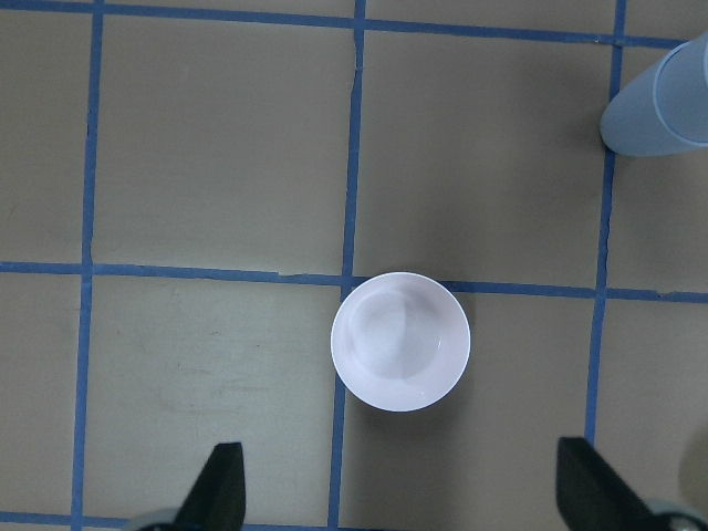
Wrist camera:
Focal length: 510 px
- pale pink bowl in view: 1
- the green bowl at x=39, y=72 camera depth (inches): not in frame
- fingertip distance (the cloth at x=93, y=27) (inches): not visible
